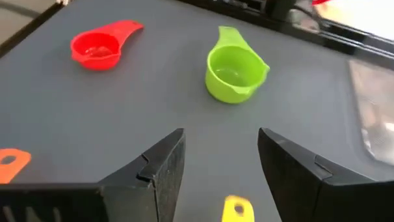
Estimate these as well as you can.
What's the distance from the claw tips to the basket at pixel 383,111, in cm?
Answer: The fingertips are 37.0 centimeters from the basket at pixel 383,111.
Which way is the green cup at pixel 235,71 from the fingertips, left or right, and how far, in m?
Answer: Roughly 0.036 meters to the right.
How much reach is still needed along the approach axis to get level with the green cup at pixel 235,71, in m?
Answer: Approximately 0.234 meters.
